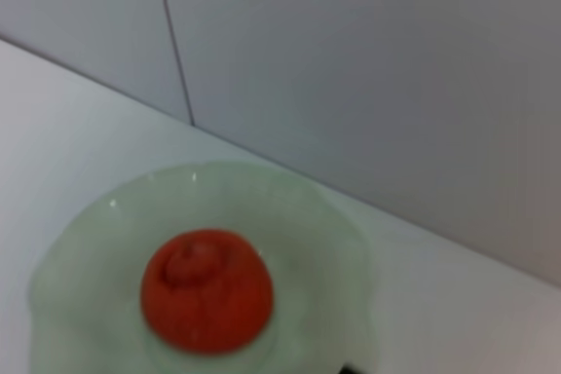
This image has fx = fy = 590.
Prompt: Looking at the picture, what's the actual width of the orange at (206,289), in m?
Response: 0.085

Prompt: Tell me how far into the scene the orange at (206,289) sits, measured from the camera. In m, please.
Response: 0.363

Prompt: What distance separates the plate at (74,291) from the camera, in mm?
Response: 386

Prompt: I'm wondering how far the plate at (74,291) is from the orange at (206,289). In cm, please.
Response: 9.1

